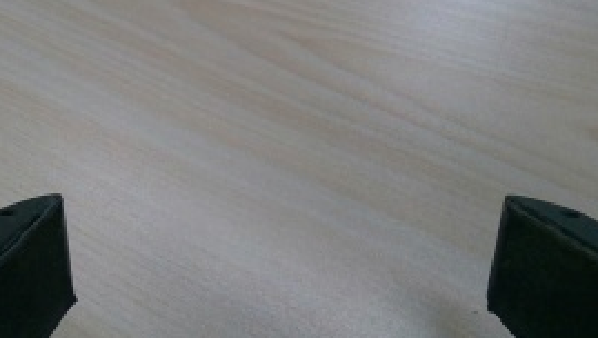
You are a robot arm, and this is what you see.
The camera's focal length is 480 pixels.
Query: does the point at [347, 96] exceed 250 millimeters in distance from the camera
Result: no
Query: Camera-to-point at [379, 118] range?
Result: 154 millimeters
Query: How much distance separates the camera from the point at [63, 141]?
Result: 151 millimeters
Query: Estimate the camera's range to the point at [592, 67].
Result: 164 millimeters
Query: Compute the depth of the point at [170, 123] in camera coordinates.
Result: 154 millimeters
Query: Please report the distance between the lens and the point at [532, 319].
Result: 88 millimeters
